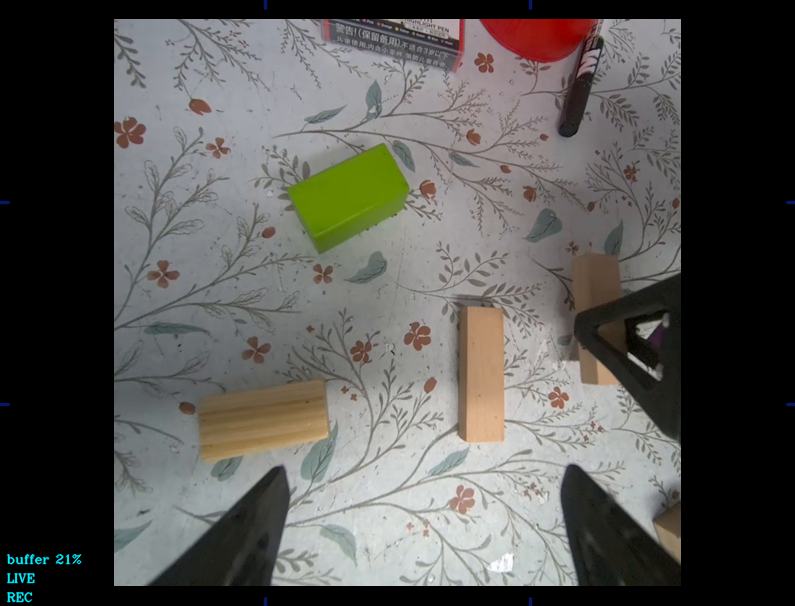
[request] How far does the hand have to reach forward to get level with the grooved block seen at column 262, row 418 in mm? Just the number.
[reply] 61
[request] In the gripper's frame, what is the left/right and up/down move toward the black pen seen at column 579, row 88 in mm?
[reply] right 121 / up 115
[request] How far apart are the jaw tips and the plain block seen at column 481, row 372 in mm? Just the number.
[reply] 105
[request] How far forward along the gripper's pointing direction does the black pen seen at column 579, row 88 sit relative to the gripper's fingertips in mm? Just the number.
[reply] 222
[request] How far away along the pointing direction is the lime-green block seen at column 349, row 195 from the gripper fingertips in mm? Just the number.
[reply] 120
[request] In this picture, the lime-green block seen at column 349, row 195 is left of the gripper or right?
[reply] left
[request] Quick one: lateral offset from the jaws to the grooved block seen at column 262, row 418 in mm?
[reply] left 82
